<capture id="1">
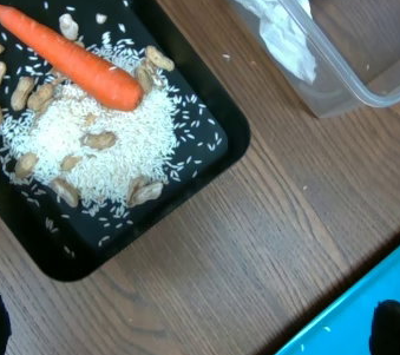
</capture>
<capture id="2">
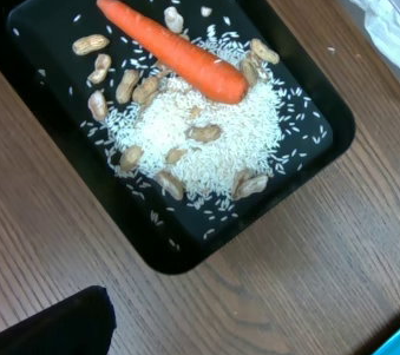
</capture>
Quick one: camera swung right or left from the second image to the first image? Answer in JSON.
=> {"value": "right"}
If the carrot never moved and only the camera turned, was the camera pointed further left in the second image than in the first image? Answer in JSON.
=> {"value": "yes"}
